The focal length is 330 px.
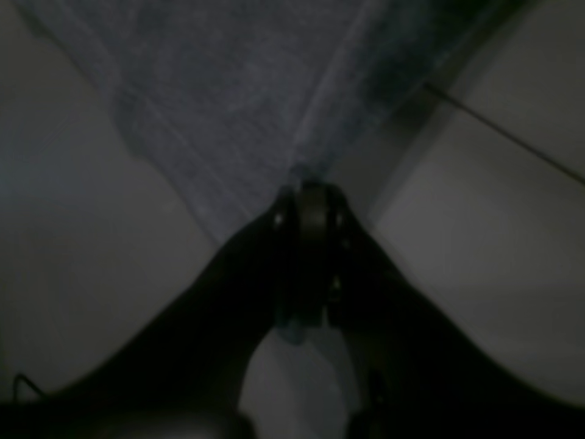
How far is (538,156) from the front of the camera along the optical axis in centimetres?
9.3

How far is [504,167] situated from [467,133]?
0.01 m

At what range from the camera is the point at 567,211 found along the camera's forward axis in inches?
3.60

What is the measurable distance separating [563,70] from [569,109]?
0.01 metres

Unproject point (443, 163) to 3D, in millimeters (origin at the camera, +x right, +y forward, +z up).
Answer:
(50, 108, 19)

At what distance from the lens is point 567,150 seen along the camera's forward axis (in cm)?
8.9

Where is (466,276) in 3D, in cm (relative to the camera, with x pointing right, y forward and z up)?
(6.0, 11.0, -2.0)

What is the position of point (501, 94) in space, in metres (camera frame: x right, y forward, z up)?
(0.062, 0.095, 0.037)

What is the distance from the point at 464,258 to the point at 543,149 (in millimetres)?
40

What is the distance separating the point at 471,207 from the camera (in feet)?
0.34

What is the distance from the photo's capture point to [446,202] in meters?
0.11

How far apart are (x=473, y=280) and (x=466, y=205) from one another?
2.6cm

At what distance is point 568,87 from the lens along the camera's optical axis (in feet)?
0.28

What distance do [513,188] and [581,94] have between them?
30 millimetres

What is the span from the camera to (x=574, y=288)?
94 mm

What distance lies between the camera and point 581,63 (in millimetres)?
84

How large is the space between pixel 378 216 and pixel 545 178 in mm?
53

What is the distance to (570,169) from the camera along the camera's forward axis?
0.293ft
